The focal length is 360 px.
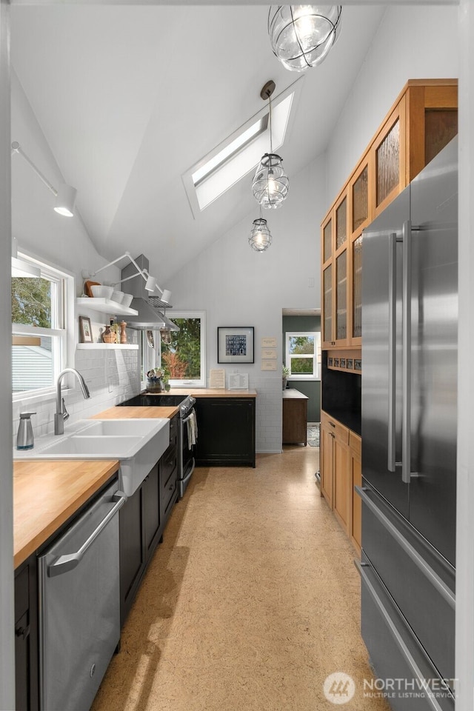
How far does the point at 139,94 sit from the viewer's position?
191cm

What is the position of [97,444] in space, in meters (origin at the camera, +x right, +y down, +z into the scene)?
(-0.87, 0.56, 2.26)

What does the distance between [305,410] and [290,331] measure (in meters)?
2.06

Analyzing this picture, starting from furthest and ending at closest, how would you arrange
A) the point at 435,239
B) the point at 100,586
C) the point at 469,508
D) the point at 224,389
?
the point at 224,389
the point at 100,586
the point at 435,239
the point at 469,508

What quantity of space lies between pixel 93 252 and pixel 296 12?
2.26m

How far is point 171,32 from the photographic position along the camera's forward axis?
1.70 metres

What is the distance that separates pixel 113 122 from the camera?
202cm

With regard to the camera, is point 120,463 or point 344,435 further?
point 344,435

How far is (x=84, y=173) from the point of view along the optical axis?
2.29 m

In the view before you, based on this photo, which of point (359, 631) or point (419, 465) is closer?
point (419, 465)

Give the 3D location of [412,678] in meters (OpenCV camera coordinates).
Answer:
(0.55, 1.02, 1.14)

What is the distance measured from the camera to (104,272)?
3225mm

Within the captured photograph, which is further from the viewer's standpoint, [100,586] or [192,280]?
[192,280]

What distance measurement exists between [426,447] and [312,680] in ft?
4.01

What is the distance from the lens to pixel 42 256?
2115 millimetres

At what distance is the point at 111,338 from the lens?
3.07 meters

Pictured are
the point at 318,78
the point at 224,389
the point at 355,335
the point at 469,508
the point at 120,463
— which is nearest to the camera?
the point at 469,508

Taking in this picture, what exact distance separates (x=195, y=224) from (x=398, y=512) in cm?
355

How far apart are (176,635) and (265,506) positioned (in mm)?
1618

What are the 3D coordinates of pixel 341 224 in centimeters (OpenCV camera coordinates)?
(86, -108, 300)

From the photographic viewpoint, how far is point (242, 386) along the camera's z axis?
16.3 ft

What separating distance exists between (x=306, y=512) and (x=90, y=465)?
85.8 inches

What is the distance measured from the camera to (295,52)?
4.06 feet
